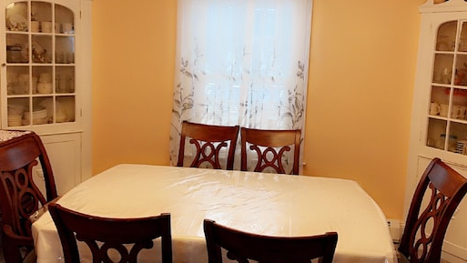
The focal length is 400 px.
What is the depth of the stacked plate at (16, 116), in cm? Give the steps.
Opposite edges: (15, 104), (15, 126)
Physical span ≈ 17.2 cm
Span in the image = 126 − 104 = 22 px
Distance from the camera = focal length × physical span / span in the image = 400 × 17.2 / 22 = 312.7 cm
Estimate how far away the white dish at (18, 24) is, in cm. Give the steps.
Opposite edges: (5, 23), (27, 23)
Physical span ≈ 16.6 cm
Span in the image = 27 − 5 = 22 px
Distance from the camera = focal length × physical span / span in the image = 400 × 16.6 / 22 = 301.8 cm
